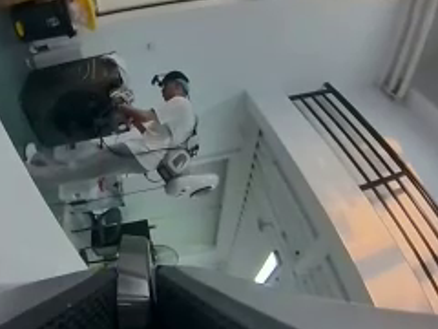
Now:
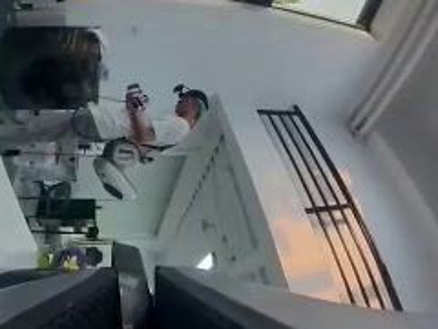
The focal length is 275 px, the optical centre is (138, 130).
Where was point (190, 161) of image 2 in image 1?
[233, 163]
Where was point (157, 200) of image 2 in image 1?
[210, 209]
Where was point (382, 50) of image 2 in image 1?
[398, 5]
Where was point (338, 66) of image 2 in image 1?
[359, 33]
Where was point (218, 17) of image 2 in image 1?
[227, 14]
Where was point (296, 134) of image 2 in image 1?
[334, 112]
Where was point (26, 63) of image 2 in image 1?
[52, 101]
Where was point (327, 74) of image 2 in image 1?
[350, 43]
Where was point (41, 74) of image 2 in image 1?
[68, 108]
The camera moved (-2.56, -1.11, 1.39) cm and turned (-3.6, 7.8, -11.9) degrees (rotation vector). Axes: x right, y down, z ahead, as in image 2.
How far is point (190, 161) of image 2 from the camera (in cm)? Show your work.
Match in image 1: (233, 163)
Lens distortion: small
Without the rotation = (233, 163) rotated by (3.6, -7.8, 11.9) degrees = (186, 159)
Shift in x = 186 - 190 = -4 px, too small to triangulate
Depth by eye ~ 432.2 cm
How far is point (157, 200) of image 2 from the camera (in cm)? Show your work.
Match in image 1: (210, 209)
Lens distortion: small
Without the rotation = (210, 209) rotated by (3.6, -7.8, 11.9) degrees = (155, 198)
Shift in x = 155 - 157 = -2 px, too small to triangulate
Depth by eye ~ 510.9 cm
